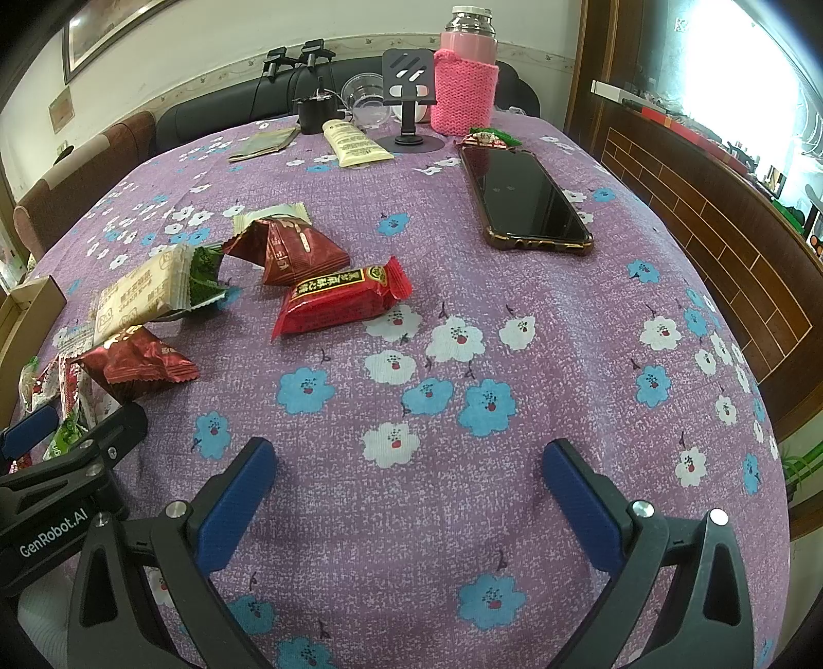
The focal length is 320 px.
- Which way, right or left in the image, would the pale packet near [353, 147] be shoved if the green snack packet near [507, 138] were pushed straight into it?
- Left.
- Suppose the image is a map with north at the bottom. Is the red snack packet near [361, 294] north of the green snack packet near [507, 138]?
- Yes.
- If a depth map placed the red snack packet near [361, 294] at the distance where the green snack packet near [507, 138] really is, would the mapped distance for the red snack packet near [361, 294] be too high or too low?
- Too high.
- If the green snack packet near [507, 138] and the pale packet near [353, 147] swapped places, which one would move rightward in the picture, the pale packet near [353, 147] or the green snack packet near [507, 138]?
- The pale packet.
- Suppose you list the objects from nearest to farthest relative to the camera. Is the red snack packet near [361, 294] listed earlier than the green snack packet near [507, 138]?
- Yes.
